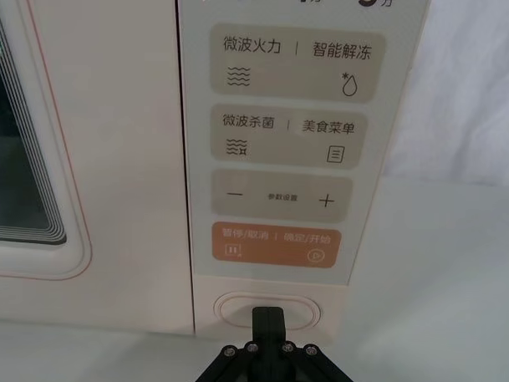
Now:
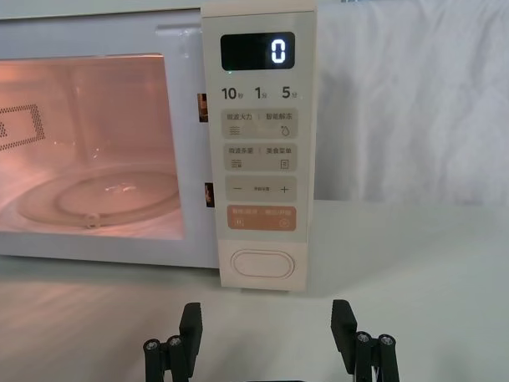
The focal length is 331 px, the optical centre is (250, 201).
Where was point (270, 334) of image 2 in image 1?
out of view
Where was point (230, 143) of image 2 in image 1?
[226, 104]
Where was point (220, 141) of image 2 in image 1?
[205, 98]
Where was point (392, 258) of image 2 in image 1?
[429, 271]
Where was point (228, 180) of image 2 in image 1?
[218, 179]
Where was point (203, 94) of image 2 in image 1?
out of view
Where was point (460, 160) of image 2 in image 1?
[487, 130]
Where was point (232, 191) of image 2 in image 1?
[225, 199]
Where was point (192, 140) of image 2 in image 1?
[143, 93]
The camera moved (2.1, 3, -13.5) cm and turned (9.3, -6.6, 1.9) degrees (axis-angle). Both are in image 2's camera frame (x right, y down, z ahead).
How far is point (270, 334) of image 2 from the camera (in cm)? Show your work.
In image 1: out of view, so can't triangulate
Depth by eye ~ 27.8 cm
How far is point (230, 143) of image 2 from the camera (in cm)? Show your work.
In image 1: (226, 104)
Lens distortion: small
Corrected for the turn = (226, 104) rotated by (-9.3, 6.6, -1.9) degrees = (262, 161)
Parallax in x = 262 - 230 = 32 px
Pixels from centre = 262 - 250 = 12 px
Depth = (focal length * move right - pixels from centre * move ahead) / parallax = (331 * 2.1 - 12 * (-13.5)) / 32 = (695.1 - (-162)) / 32 = 857.1 / 32 = 26.8 cm
